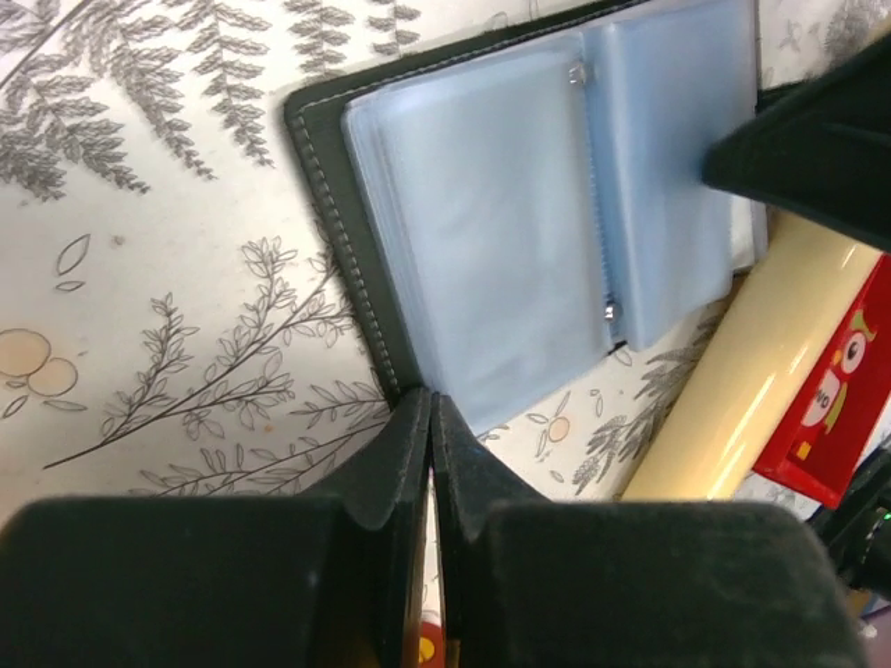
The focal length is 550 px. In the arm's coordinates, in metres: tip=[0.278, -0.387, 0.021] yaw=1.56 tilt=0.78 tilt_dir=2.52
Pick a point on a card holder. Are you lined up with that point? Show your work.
Card holder: at (549, 226)
Where the gripper would land if it went straight down: (418, 398)
Gap right in the image ≈ 0.033 m
Gap up in the image ≈ 0.047 m
Image right, in the arm's axes = (cos(yaw), sin(yaw)) = (cos(1.56), sin(1.56)) = (0.011, 1.000)
Image up, in the arm's axes = (-sin(yaw), cos(yaw)) = (-1.000, 0.011)
Move = gap right × image right + gap up × image up = 0.033 × (0.011, 1.000) + 0.047 × (-1.000, 0.011) = (-0.047, 0.034) m
New position = tip + move = (0.278, -0.387) + (-0.047, 0.034) = (0.231, -0.353) m
Length of the move = √((-0.047)² + 0.034²) = 0.058 m
Lined up (within 0.02 m)? 0.058 ≥ 0.02, so no
